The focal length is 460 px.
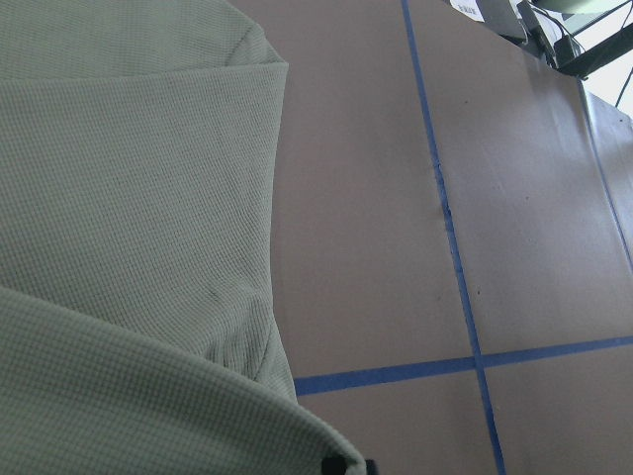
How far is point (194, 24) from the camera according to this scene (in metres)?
0.301

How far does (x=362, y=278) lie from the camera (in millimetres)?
324

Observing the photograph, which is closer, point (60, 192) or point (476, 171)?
point (60, 192)

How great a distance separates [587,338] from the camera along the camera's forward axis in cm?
50.0

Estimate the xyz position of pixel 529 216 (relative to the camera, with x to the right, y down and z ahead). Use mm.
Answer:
(234, -26, 506)

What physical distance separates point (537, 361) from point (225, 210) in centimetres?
32.9

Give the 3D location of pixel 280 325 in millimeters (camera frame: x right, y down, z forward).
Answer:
(-22, 50, 273)

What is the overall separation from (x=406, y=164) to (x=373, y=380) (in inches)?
7.45

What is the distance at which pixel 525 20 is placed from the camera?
0.845 metres

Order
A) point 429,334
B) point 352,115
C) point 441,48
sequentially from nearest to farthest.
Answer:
point 429,334 < point 352,115 < point 441,48

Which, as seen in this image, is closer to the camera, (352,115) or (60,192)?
(60,192)

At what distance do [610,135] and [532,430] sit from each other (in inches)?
23.62

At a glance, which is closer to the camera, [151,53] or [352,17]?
[151,53]

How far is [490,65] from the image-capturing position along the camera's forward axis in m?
0.563

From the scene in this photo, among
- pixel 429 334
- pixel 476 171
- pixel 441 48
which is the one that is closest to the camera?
pixel 429 334

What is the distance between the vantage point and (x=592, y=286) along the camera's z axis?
1.800 feet

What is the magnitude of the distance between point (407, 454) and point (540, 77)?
577mm

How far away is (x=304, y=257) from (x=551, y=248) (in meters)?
0.344

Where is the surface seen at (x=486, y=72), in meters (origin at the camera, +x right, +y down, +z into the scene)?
(0.203, -0.201, 0.552)

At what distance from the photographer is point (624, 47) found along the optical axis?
78.0 cm

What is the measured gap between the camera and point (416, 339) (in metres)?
0.338

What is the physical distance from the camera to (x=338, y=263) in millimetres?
315

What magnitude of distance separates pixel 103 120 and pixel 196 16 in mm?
110
